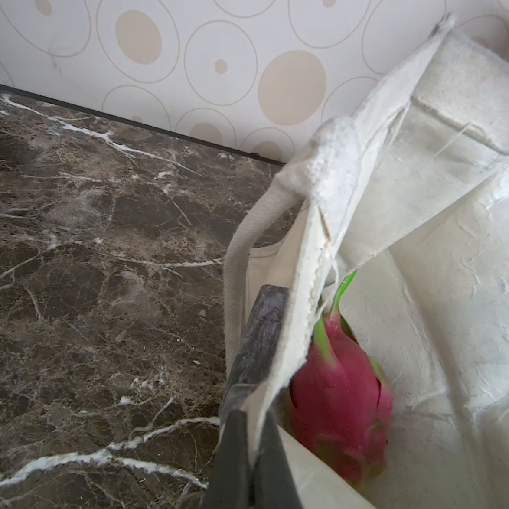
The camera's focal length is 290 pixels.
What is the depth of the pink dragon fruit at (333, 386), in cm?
25.4
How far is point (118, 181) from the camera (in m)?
0.376
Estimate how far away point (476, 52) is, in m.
0.123
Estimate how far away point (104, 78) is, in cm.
42.2
